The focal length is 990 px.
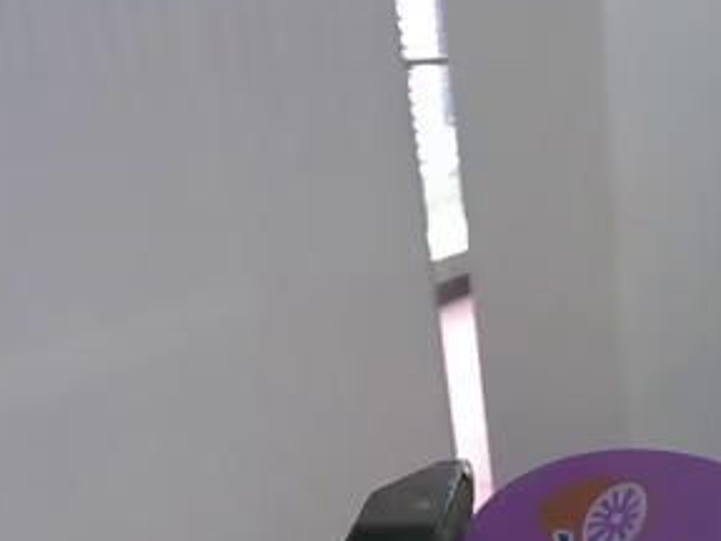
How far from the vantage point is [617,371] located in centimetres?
95.6

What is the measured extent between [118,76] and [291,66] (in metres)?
0.168

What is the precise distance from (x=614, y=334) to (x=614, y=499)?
2.955 feet

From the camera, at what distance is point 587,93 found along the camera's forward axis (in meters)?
0.914

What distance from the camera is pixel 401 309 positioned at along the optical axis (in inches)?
40.89

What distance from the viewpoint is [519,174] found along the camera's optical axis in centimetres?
98.5

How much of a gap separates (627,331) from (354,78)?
35.0 cm

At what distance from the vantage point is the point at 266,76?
88.6cm

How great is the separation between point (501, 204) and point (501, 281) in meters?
0.082

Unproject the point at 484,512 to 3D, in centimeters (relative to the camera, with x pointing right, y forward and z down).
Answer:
(1.0, 8.1, 2.0)

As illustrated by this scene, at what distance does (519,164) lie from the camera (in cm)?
98.2

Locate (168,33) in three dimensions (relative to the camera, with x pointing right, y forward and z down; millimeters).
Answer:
(-142, 819, -179)

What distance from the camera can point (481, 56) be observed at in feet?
3.208

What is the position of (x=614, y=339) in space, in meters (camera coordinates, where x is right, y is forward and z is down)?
(0.249, 0.951, 0.066)

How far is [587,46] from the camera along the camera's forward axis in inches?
35.53

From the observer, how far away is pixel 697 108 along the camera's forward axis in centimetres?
92.1
